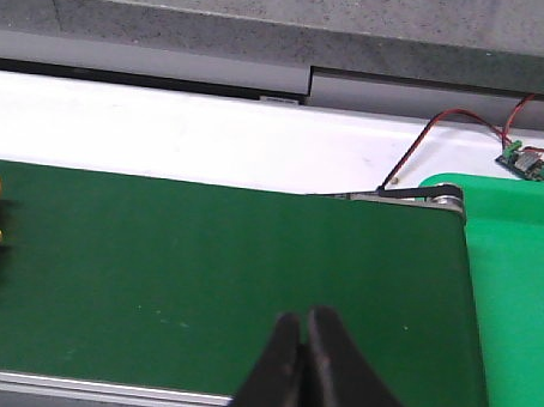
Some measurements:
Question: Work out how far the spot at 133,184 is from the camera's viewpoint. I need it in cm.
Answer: 40.3 centimetres

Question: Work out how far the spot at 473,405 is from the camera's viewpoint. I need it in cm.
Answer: 29.9 centimetres

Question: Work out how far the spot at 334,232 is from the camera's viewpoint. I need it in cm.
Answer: 37.8 centimetres

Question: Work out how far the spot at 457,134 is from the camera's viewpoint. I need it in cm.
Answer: 54.6 centimetres

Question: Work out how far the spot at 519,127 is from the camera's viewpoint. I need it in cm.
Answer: 55.1 centimetres

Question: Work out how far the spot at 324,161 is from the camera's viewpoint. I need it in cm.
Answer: 51.6 centimetres

